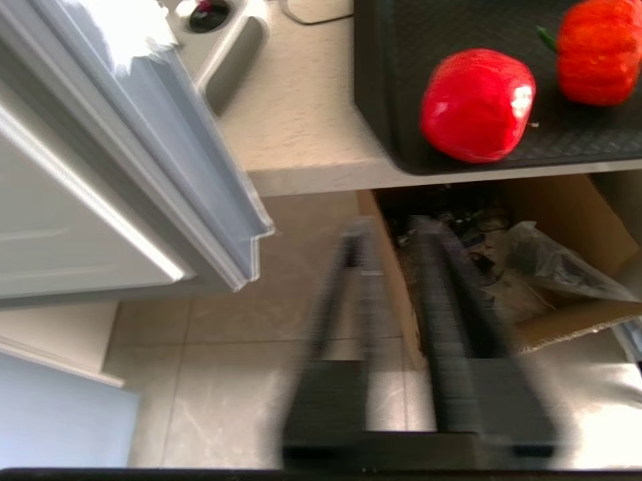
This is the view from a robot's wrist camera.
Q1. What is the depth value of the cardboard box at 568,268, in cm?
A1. 81 cm

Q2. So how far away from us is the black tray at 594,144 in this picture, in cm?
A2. 32 cm

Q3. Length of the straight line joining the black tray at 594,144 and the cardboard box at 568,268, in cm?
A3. 57 cm

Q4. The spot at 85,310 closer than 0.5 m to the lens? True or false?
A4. false

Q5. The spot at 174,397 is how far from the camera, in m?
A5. 1.13 m

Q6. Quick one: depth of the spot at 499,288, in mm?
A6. 995 mm

